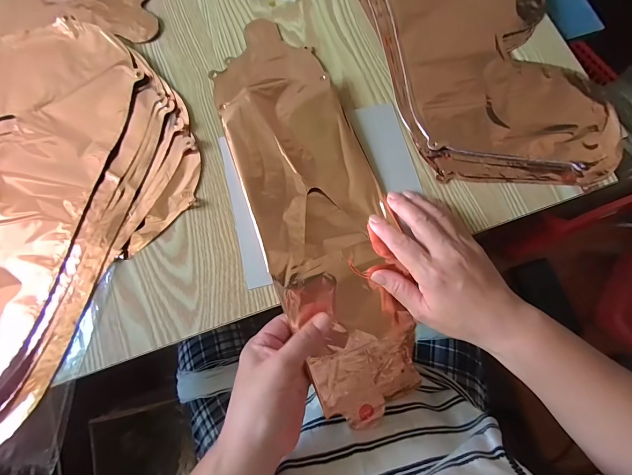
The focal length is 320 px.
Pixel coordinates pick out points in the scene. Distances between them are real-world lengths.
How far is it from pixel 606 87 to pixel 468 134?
565 millimetres

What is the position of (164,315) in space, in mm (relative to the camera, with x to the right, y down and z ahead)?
(-138, 71, 300)

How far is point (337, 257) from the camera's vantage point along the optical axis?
0.306 metres

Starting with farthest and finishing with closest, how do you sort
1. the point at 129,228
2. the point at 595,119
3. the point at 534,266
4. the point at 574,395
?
the point at 534,266, the point at 595,119, the point at 129,228, the point at 574,395

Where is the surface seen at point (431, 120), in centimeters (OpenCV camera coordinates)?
(12.6, -12.7, 34.7)

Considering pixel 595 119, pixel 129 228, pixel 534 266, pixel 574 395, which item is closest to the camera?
pixel 574 395

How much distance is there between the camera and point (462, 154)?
34.1cm

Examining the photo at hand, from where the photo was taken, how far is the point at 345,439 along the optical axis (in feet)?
1.003

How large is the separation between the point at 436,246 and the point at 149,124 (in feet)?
1.041

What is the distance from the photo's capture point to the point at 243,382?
0.850ft

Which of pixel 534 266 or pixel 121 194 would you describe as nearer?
pixel 121 194

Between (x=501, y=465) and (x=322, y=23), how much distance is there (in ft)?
1.573

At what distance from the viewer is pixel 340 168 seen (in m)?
0.331

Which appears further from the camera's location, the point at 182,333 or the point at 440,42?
the point at 440,42

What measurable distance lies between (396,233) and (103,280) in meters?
0.276

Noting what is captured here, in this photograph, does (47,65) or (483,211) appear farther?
(47,65)

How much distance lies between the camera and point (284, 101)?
34.5 centimetres

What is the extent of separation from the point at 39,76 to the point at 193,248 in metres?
0.268

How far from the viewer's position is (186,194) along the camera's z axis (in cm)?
33.1

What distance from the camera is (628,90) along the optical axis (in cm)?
62.7

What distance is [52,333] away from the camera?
0.295m

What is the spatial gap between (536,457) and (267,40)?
0.741m

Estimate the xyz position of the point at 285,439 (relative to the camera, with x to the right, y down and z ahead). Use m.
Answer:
(-0.024, 0.157, 0.255)
